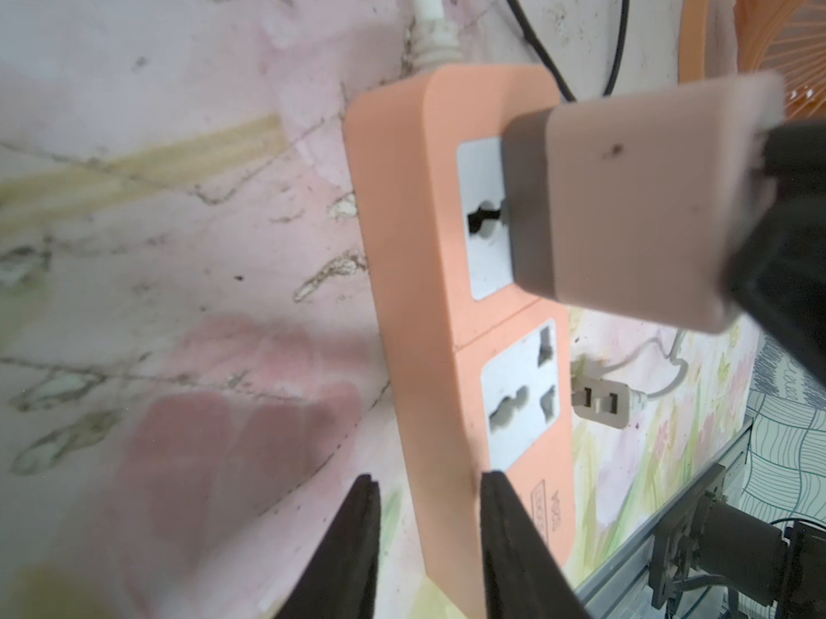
Prompt: The gripper needs to line up with the adapter near (629, 201); what side-to-side move does that take? Roughly is fine.
Response: right: 4 cm

Prompt: Robot, how far up or down in your own frame do you need to shift to line up with the power strip near (406, 211)? Roughly is fine.
Response: up: 6 cm

Prompt: Say the depth of the adapter near (629, 201). Roughly is fine.
Response: 7 cm

Prompt: how far till the fingertips are even with the power strip near (406, 211)
Roughly is fine.
Response: 2 cm

